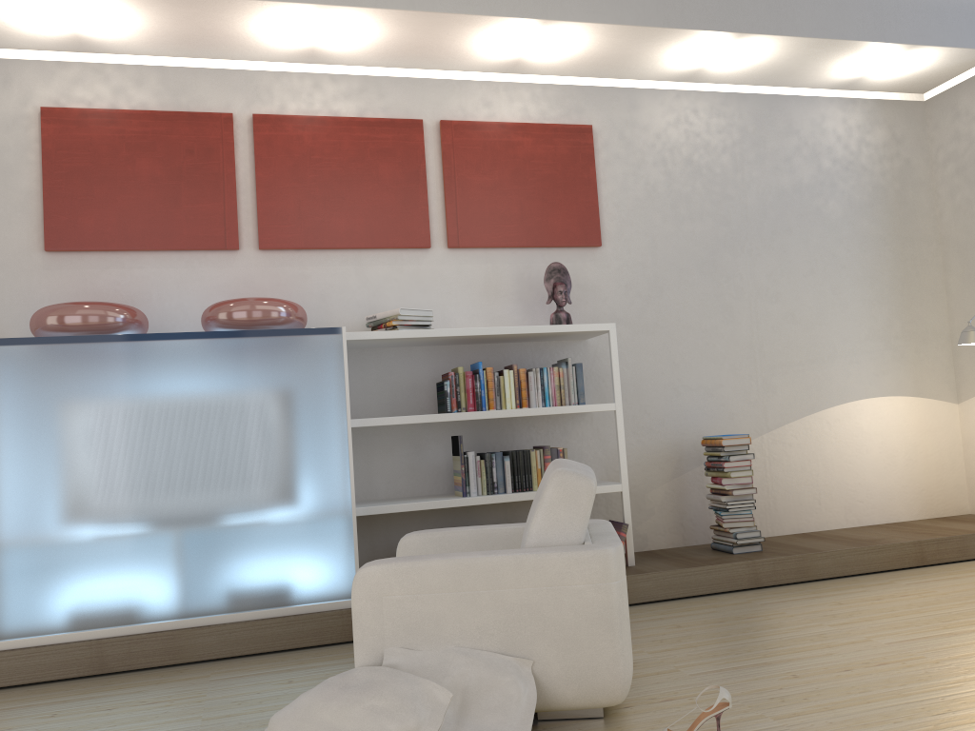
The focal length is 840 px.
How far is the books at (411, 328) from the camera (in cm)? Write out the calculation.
Edges: (384, 329), (432, 329)
True span ≈ 27.2 cm
Span in pixels = 432 − 384 = 48 px
Distance = focal length × true span ÷ span in pixels = 840 × 27.2 ÷ 48 = 476.0 cm
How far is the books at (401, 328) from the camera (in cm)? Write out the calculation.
Edges: (371, 328), (431, 327)
True span ≈ 34.6 cm
Span in pixels = √((431 − 371)² + (328 − 327)²) = 60 px
Distance = focal length × true span ÷ span in pixels = 840 × 34.6 ÷ 60 = 484.4 cm
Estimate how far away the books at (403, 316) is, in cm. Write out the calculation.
Edges: (365, 317), (433, 313)
True span ≈ 38.4 cm
Span in pixels = √((433 − 365)² + (317 − 313)²) = 68 px
Distance = focal length × true span ÷ span in pixels = 840 × 38.4 ÷ 68 = 474.4 cm
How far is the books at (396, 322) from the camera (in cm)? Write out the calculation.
Edges: (367, 323), (433, 320)
True span ≈ 37.6 cm
Span in pixels = √((433 − 367)² + (323 − 320)²) = 66 px
Distance = focal length × true span ÷ span in pixels = 840 × 37.6 ÷ 66 = 478.5 cm
